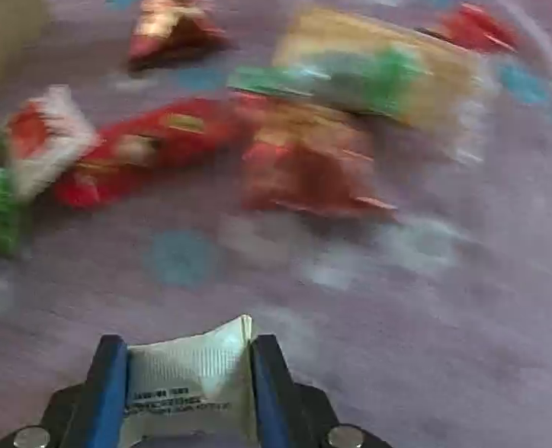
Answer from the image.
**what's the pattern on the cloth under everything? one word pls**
Spots

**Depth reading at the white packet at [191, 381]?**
10.9 cm

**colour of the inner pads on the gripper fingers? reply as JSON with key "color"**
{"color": "blue"}

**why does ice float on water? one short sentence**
Ice is less dense than liquid water.

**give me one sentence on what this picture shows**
A gripper holds a small pale packet above a patterned cloth, with several blurry shiny wrapped items lying further back.

